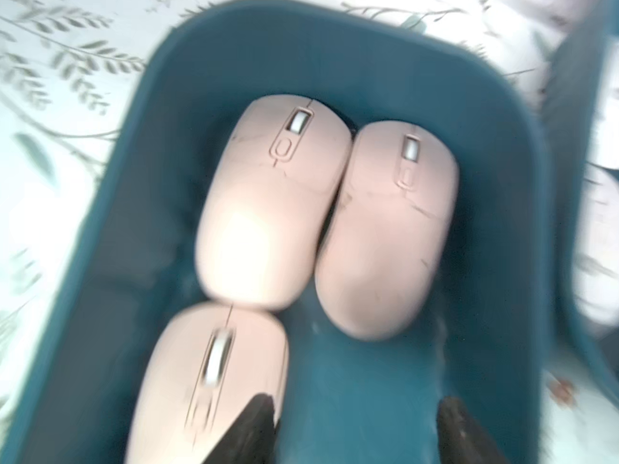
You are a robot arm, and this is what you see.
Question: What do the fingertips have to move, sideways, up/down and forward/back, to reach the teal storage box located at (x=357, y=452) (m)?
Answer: 0.000 right, 0.082 down and 0.040 forward

